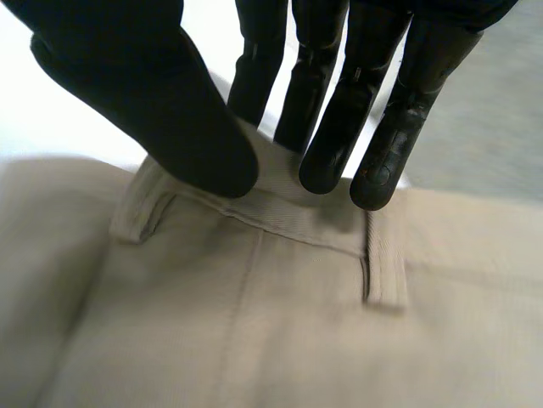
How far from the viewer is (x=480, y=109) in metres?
0.671

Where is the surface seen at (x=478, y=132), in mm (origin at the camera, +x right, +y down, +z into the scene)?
(418, -137, 660)

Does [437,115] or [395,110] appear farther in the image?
[437,115]

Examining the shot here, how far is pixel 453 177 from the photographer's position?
66.7cm

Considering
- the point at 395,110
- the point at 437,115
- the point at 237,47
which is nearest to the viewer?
the point at 395,110

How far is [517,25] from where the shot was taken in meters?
0.672

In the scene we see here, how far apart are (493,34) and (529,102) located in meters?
0.200

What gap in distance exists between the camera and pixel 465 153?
2.182 feet

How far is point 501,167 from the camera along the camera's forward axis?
0.606 metres

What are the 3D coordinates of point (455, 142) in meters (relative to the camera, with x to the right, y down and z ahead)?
(0.387, -0.122, 0.688)

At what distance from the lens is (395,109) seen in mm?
110

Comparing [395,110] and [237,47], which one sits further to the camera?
[237,47]

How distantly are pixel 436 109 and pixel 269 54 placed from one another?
0.729m

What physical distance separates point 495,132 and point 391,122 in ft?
2.178

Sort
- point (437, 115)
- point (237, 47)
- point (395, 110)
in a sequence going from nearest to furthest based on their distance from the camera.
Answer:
point (395, 110)
point (237, 47)
point (437, 115)

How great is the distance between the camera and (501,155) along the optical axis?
0.614 m

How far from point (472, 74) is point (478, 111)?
0.097m

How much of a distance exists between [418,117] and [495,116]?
26.68 inches

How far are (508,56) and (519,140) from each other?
0.194 meters

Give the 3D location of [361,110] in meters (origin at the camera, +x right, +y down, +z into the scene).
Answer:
(0.033, -0.033, 0.121)

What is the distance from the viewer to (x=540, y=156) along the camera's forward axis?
567 mm

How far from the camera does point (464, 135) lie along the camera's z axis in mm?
678
